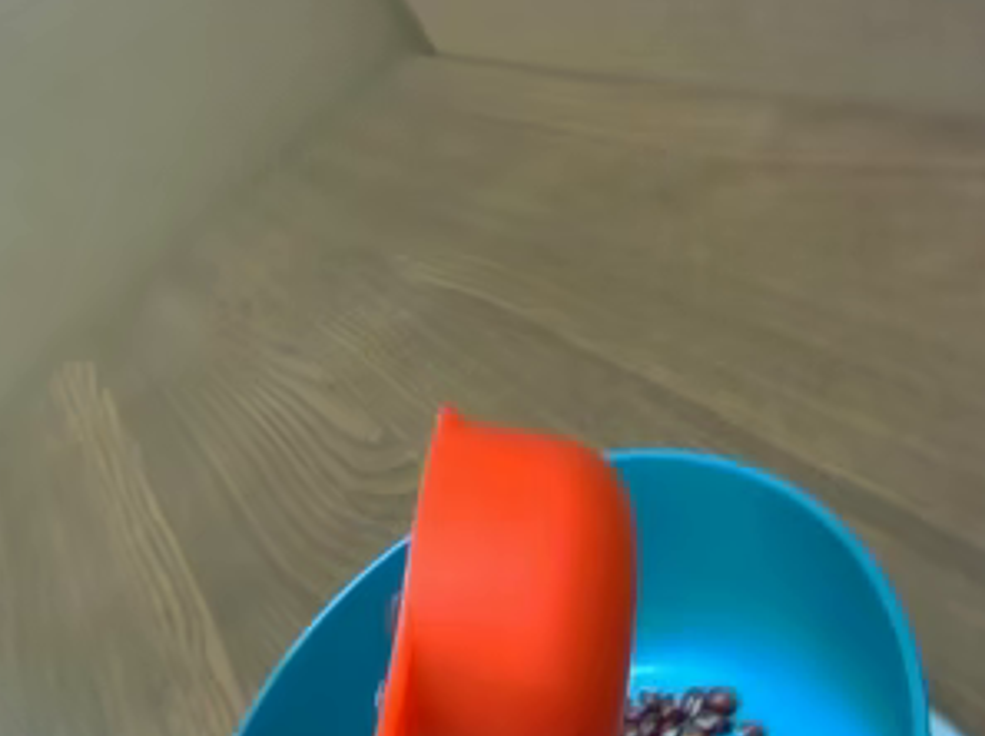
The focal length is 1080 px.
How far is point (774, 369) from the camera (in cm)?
40.4
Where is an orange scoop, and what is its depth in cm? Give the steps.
Position in the image: (502, 701)
Edges: (401, 623), (630, 661)
Apparent size = sqrt((630 - 401)^2 + (661 - 623)^2) = 232 px
Physical size: about 3.0 cm
Distance from the camera = focal length * physical size / apparent size = 1080 * 3.0 / 232 = 14.0 cm
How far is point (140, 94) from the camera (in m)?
0.85
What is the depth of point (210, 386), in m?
0.70
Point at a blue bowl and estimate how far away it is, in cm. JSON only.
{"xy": [767, 605], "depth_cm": 24.9}
